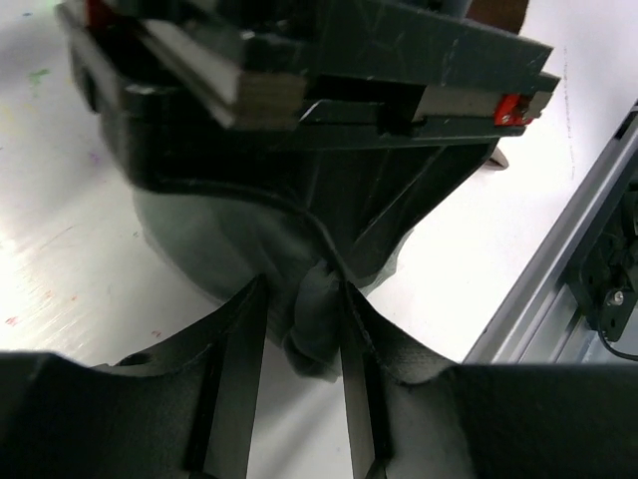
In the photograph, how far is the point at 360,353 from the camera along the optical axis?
8.0 centimetres

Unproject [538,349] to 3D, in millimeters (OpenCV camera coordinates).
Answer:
(139, 68, 243)

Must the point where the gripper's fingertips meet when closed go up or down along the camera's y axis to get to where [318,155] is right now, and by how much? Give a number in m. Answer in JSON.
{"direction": "up", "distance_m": 0.037}

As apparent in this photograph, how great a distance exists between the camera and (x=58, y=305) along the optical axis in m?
0.126

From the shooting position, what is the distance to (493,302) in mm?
230

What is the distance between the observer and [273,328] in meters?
0.158

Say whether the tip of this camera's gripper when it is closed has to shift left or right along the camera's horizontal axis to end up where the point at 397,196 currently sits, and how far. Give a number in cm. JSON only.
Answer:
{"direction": "right", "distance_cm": 3.0}

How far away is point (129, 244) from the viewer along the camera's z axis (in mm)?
138

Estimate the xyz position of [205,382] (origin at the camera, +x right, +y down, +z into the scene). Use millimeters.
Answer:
(-20, 26, 71)

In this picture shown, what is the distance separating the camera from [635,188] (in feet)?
0.979

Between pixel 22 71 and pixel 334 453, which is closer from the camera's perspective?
pixel 22 71

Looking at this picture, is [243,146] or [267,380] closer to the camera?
[243,146]

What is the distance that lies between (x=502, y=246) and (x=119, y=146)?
22.9 cm

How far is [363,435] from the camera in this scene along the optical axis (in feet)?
0.231

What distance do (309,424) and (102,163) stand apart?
0.132 metres

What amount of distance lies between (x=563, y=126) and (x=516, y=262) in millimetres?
118

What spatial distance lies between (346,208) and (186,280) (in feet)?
0.229

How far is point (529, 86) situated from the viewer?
0.287ft

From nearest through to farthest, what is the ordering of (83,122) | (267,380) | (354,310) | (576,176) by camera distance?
(354,310)
(83,122)
(267,380)
(576,176)

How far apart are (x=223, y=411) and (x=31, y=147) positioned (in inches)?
4.23

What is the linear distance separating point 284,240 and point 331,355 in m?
0.049

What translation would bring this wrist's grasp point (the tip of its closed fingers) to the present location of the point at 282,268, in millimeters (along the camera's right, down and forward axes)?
(-8, -7, 6)

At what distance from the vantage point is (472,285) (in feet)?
0.727

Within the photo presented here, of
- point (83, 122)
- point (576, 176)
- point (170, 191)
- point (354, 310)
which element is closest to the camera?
point (170, 191)

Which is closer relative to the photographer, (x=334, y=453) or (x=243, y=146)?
(x=243, y=146)

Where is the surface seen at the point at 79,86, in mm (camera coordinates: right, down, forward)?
(-51, -33, 82)

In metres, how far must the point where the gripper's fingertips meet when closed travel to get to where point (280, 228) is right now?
0.025
